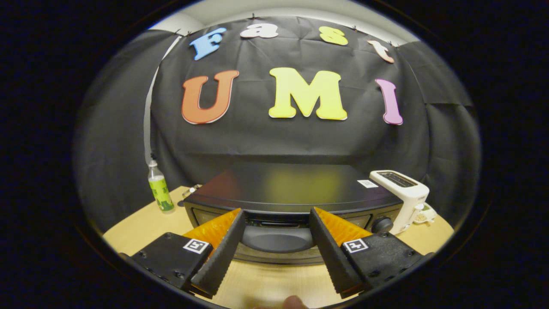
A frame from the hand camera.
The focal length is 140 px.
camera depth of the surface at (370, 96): 53.6 cm
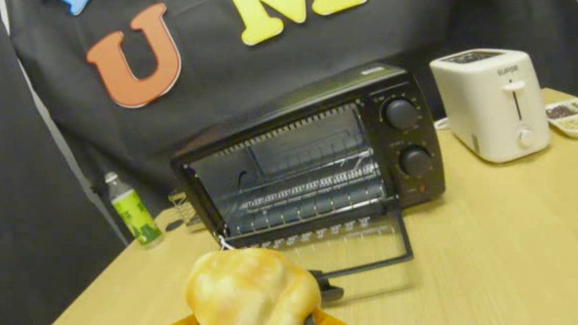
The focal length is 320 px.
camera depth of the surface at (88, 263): 80.5 cm
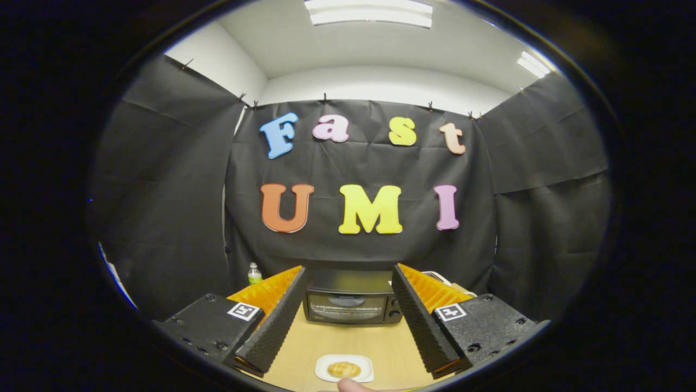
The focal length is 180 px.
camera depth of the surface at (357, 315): 48.5 cm
